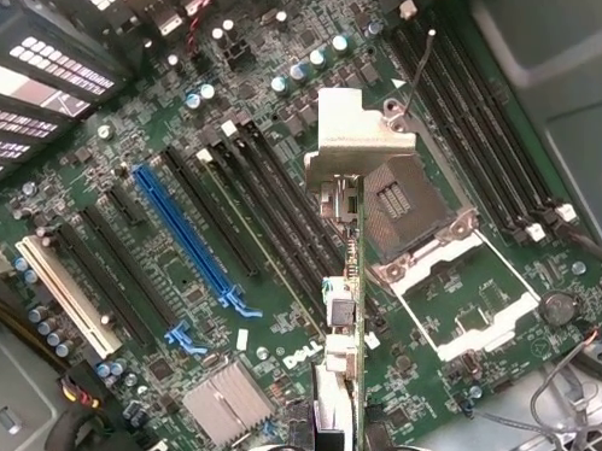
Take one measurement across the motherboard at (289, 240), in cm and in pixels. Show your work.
Physical size ≈ 32.1 cm
Edges: (69, 358), (525, 114)
Size in the image = √((525 - 69)² + (358 - 114)²) = 517 px
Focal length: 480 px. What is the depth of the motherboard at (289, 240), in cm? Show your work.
Distance from the camera = focal length × physical size / size in the image = 480 × 32.1 / 517 = 29.8 cm
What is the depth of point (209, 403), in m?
0.303
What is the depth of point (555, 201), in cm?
27.8
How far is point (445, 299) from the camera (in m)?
0.299
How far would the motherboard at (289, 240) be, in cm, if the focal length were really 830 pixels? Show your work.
Distance from the camera = focal length × physical size / size in the image = 830 × 32.1 / 517 = 51.5 cm
